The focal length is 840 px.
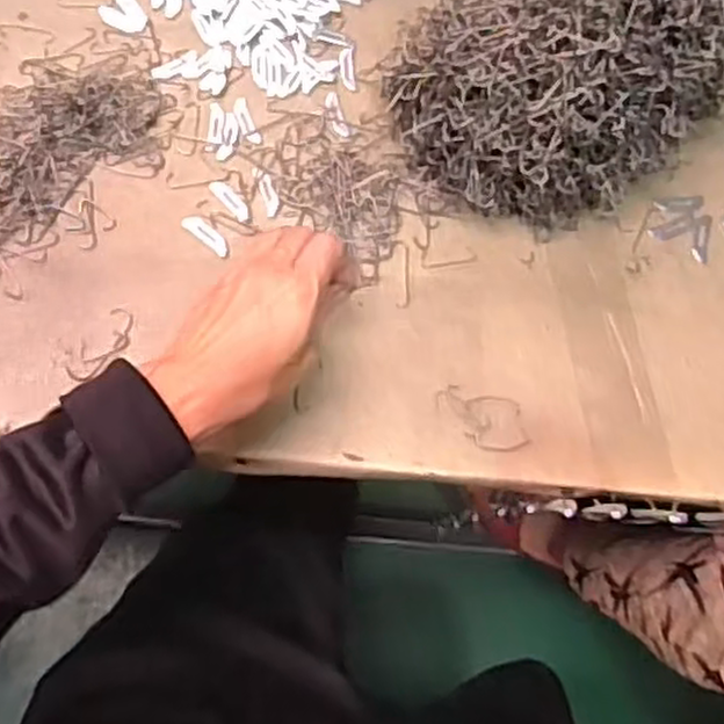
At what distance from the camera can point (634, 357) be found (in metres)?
0.557

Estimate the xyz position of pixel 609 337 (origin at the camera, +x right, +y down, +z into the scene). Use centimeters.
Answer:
(15.4, -2.0, 55.9)

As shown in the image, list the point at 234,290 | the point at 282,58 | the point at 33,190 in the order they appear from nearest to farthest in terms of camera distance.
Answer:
the point at 234,290 → the point at 33,190 → the point at 282,58

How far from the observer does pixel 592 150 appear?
20.73 inches

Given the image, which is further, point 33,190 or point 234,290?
point 33,190

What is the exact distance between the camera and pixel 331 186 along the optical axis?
1.789ft

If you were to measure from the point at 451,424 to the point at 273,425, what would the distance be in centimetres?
10.7

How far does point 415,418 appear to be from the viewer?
1.725 feet

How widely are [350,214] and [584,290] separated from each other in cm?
15.9

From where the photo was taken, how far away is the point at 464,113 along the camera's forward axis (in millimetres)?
498

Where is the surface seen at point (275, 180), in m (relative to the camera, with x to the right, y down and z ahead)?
(-0.059, -0.123, 0.550)

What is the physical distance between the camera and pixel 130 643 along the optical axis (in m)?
0.552

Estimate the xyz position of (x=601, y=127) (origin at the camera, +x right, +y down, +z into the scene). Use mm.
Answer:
(144, -144, 508)

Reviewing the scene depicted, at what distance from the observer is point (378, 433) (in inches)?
20.49

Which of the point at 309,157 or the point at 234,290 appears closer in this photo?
the point at 234,290

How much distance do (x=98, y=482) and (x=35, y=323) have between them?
16.1 cm

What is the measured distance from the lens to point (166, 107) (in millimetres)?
550

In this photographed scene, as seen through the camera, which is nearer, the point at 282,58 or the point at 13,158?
the point at 13,158

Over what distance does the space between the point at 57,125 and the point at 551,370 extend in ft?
1.169

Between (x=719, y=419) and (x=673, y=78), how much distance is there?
211 millimetres

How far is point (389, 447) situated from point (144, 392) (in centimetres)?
16.9

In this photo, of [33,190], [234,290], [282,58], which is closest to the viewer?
[234,290]

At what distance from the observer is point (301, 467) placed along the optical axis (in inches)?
20.12
